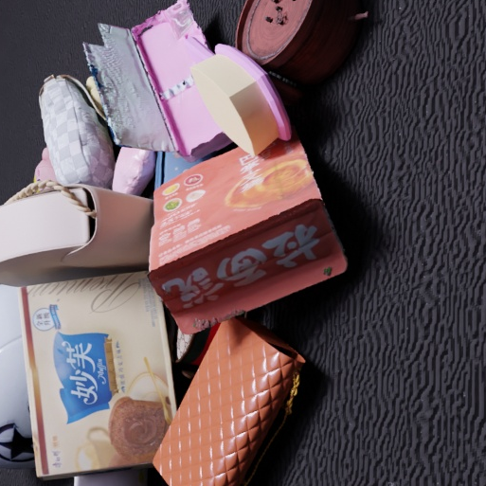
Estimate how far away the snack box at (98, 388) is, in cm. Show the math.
Endpoints: (87, 278), (110, 470)
Real size ≈ 20.6 cm
Size in the image = √((110 − 87)² + (470 − 278)²) = 193 px
Focal length ≈ 870 px
Distance from the camera = focal length × real size ÷ size in the image = 870 × 20.6 ÷ 193 = 92.9 cm
